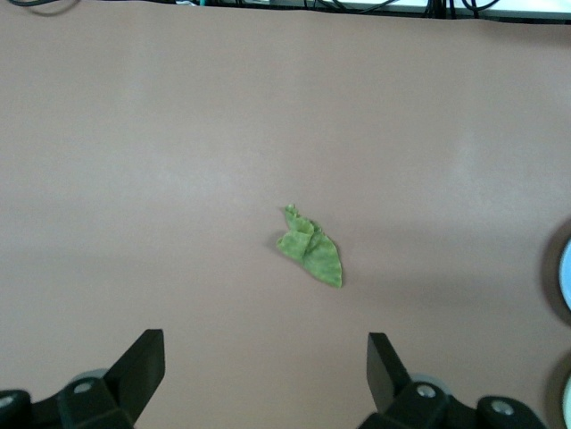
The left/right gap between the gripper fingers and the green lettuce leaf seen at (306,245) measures 37 mm to the right.
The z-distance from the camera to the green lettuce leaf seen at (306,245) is 524 mm.
